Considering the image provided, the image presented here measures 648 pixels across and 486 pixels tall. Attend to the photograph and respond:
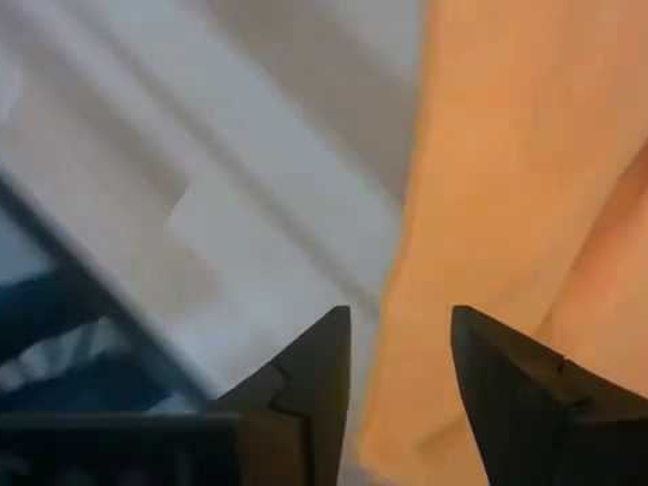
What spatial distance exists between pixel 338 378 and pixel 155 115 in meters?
0.173

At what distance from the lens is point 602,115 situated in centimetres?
12.9

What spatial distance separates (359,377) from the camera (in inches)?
8.00

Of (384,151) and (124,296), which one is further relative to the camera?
(124,296)

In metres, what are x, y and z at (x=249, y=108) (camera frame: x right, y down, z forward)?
(-0.032, -0.057, 0.190)

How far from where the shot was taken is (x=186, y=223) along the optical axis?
21.7 centimetres

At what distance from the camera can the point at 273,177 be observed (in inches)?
7.62

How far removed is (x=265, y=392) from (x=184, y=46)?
0.576 feet

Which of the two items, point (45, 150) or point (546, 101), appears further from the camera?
point (45, 150)

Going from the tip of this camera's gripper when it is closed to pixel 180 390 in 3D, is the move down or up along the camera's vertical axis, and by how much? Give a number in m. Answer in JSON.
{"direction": "down", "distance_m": 0.063}

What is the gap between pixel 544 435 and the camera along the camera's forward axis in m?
0.062

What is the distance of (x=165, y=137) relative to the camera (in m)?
0.209

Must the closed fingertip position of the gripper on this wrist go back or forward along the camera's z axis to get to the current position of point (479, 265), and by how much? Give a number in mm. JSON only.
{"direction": "forward", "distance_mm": 51}

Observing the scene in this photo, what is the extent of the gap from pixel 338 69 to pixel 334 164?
3.7 centimetres

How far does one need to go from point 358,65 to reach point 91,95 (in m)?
0.134

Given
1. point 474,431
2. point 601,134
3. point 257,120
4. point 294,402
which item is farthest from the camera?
point 257,120

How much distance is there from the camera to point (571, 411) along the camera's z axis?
0.184ft

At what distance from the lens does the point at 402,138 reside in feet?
0.553

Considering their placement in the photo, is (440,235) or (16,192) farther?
(16,192)

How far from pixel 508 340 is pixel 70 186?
0.769ft

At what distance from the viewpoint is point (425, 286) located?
0.569 ft

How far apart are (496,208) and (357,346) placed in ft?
0.293

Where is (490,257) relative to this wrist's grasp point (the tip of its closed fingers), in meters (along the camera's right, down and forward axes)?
(0.042, -0.014, 0.048)

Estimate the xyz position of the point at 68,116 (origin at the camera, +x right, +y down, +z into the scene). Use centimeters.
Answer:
(-12.7, -6.3, 22.7)

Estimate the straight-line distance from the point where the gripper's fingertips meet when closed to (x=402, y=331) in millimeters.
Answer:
79

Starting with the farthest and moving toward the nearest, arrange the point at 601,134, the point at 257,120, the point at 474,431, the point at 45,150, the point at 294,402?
the point at 45,150, the point at 257,120, the point at 601,134, the point at 474,431, the point at 294,402

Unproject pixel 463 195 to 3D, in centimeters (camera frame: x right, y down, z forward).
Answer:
(5.1, -1.7, 15.5)
